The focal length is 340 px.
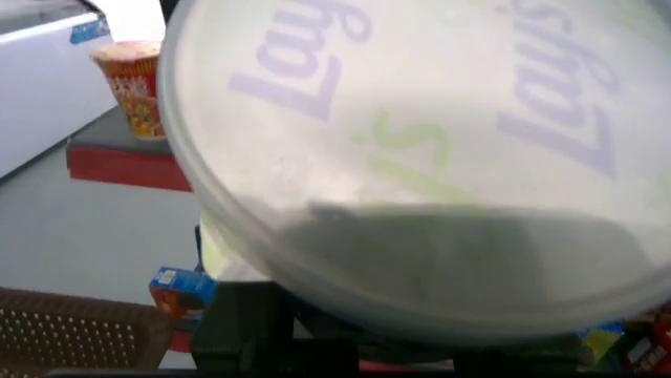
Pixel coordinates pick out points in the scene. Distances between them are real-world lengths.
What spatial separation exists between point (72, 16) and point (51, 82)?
1.192 ft

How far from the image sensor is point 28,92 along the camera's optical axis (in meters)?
1.520

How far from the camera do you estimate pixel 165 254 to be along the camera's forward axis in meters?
1.262

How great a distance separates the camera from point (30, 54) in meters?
1.512

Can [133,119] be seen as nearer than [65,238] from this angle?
Yes

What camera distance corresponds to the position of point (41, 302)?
304 millimetres

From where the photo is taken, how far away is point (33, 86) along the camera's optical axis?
1.532m

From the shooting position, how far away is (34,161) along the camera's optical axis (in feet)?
5.115

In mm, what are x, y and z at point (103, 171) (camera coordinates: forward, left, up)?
(424, 286, 24)

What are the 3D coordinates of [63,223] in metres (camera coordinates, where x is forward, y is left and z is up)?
(1.337, 1.059, -0.122)

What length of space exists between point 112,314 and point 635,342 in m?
0.836

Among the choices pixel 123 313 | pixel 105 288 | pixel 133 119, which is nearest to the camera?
pixel 123 313

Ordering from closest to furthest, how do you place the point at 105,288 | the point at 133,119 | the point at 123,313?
1. the point at 123,313
2. the point at 133,119
3. the point at 105,288

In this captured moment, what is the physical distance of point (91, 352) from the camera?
1.036ft

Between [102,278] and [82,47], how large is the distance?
1.232 metres

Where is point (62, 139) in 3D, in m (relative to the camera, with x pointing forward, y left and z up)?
(1.705, 1.355, 0.257)

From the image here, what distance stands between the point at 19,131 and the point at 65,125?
20.6 cm

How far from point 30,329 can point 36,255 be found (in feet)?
3.959

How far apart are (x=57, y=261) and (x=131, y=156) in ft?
3.667

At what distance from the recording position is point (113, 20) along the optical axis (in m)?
1.851

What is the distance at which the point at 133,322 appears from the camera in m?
0.293

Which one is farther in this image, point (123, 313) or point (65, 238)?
point (65, 238)

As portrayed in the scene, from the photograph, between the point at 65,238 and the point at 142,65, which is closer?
the point at 142,65
